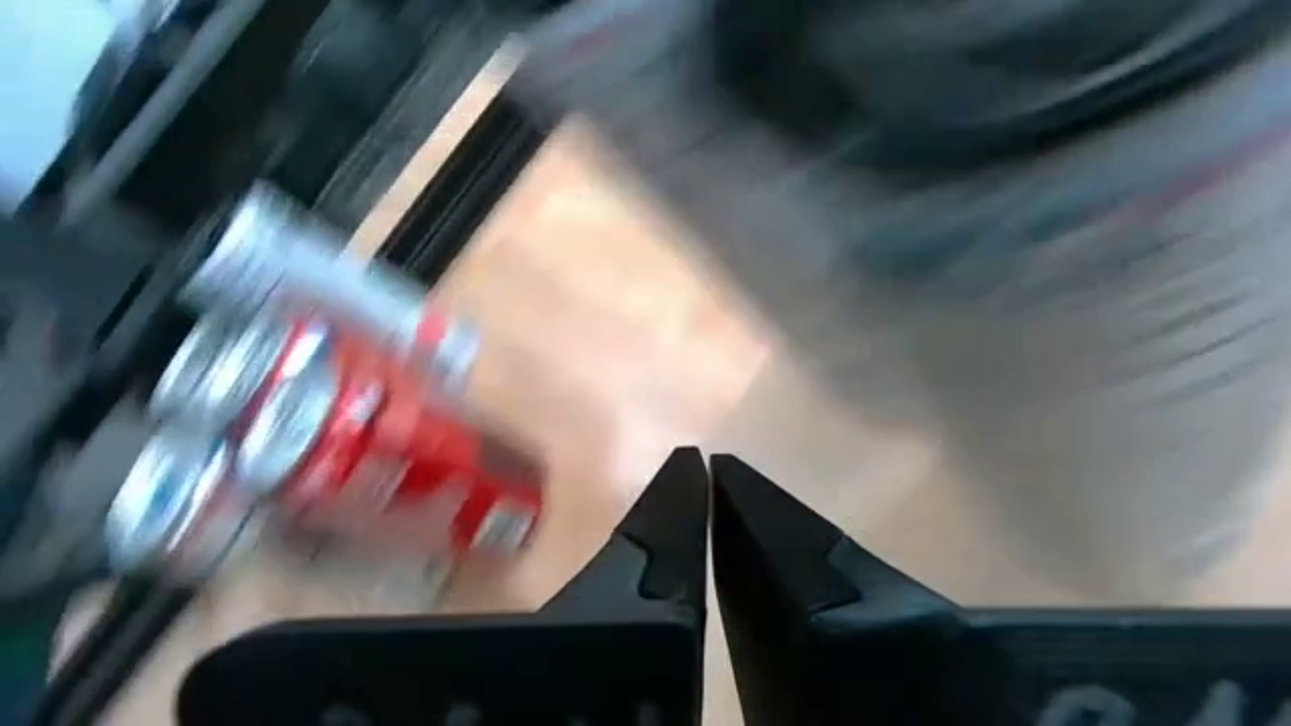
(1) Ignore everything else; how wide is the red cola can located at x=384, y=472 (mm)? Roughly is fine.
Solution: 78 mm
